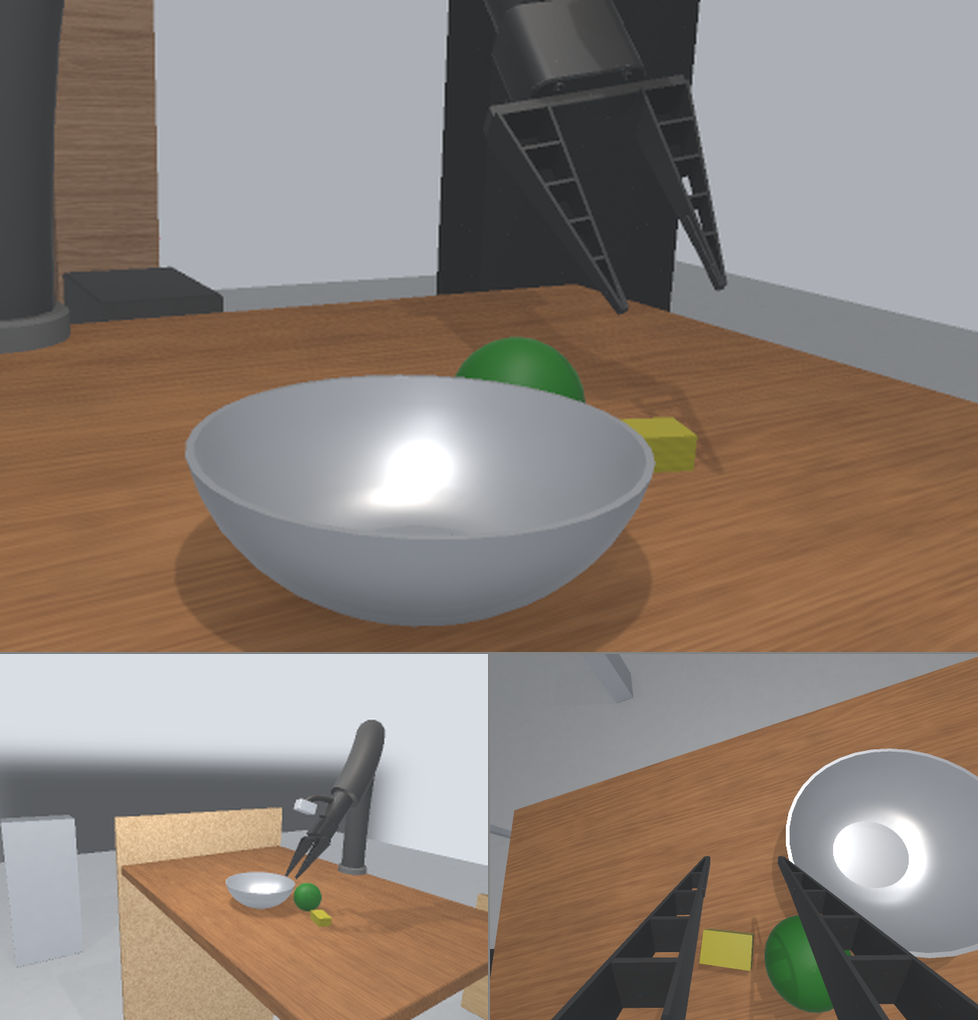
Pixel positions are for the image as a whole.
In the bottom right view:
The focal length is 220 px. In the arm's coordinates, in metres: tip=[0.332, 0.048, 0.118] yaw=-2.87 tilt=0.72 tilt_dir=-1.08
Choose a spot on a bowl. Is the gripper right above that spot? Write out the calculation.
Bowl: at (895, 845)
Where the gripper would land, going straight down: (756, 881)
Gap right in the image ~ 0.140 m
Gap up in the image ~ 0.030 m
Image right, in the arm's axes = (cos(yaw), sin(yaw)) = (cos(-2.87), sin(-2.87)) = (-0.963, -0.268)
Image up, in the arm's axes = (-sin(yaw), cos(yaw)) = (0.268, -0.963)
Move = gap right * image right + gap up * image up = 0.140 * (-0.963, -0.268) + 0.030 * (0.268, -0.963) = (-0.127, -0.066) m
Target = tip + move = (0.332, 0.048) + (-0.127, -0.066) = (0.205, -0.018) m
Distance to move = sqrt((-0.127)**2 + (-0.066)**2) = 0.143 m
Lined up (within 0.02 m)? 0.143 >= 0.02, so no
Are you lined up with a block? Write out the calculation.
Block: at (727, 949)
Where the gripper would land, going straight down: (756, 881)
Gap right in the image ~ -0.028 m
Gap up in the image ~ -0.064 m
Image right, in the arm's axes = (cos(yaw), sin(yaw)) = (cos(-2.87), sin(-2.87)) = (-0.963, -0.268)
Image up, in the arm's axes = (-sin(yaw), cos(yaw)) = (0.268, -0.963)
Move = gap right * image right + gap up * image up = -0.028 * (-0.963, -0.268) + (-0.064) * (0.268, -0.963) = (0.010, 0.069) m
Target = tip + move = (0.332, 0.048) + (0.010, 0.069) = (0.342, 0.117) m
Distance to move = sqrt(0.010**2 + 0.069**2) = 0.070 m
Lined up (within 0.02 m)? 0.070 >= 0.02, so no
